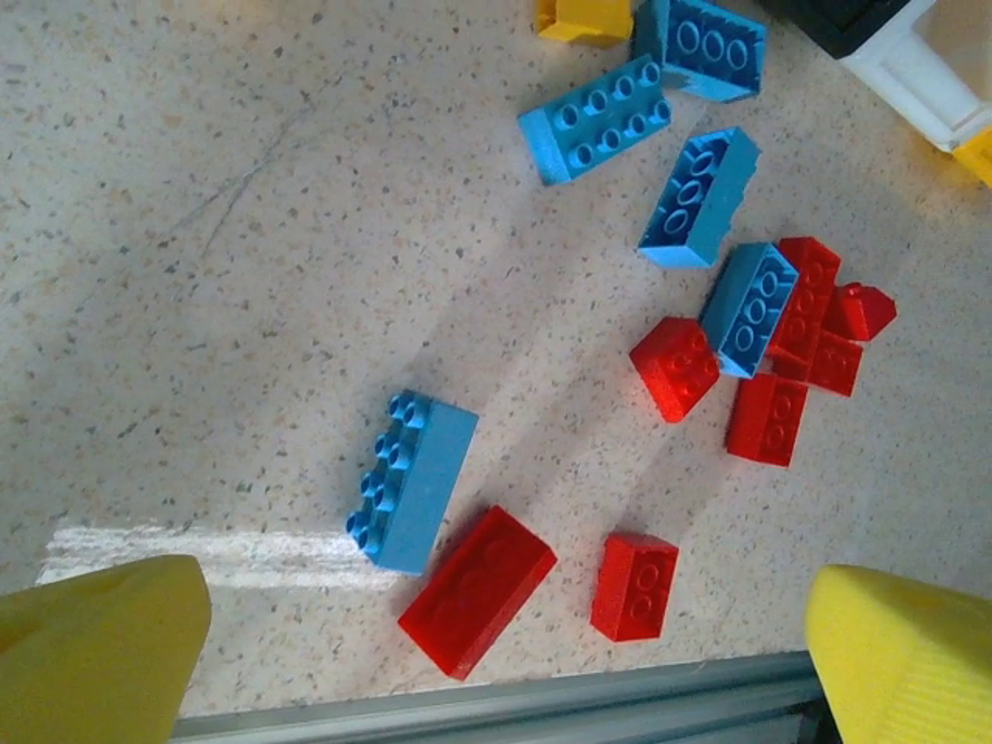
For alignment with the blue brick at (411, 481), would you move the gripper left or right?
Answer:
That's left.
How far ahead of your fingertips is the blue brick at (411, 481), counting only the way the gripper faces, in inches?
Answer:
About 4.2 inches, forward only.
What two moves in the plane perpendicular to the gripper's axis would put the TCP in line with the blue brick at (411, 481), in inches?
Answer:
Go 1.3 inches to the left and 2.4 inches down.
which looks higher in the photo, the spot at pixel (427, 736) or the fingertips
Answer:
The fingertips are higher in the photo.
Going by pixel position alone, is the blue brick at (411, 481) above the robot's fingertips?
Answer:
Yes.
